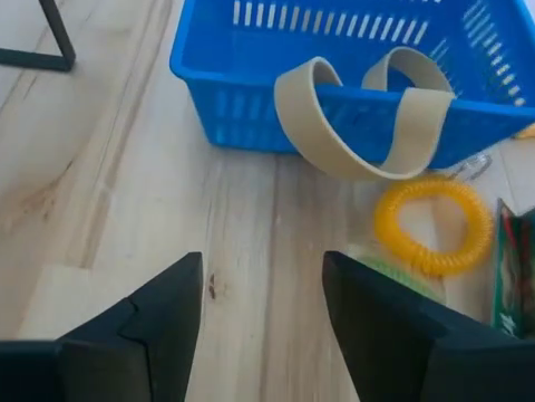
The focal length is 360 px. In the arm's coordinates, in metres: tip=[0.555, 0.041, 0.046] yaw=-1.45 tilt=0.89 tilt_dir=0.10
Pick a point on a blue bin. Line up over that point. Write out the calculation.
Blue bin: pixel (245, 40)
Spot straight below the gripper: (256, 310)
Offset right in the image ≈ -0.002 m
Offset up in the image ≈ 0.163 m
Image right, in the arm's axes = (cos(yaw), sin(yaw)) = (cos(-1.45), sin(-1.45)) = (0.121, -0.993)
Image up, in the arm's axes = (-sin(yaw), cos(yaw)) = (0.993, 0.121)
Move = offset right × image right + offset up × image up = -0.002 × (0.121, -0.993) + 0.163 × (0.993, 0.121) = (0.162, 0.022) m
Target = tip + move = (0.555, 0.041) + (0.162, 0.022) = (0.717, 0.063) m
Length of the move = √(0.162² + 0.022²) = 0.163 m
Lined up to begin with (within 0.02 m)? 0.163 ≥ 0.02, so no
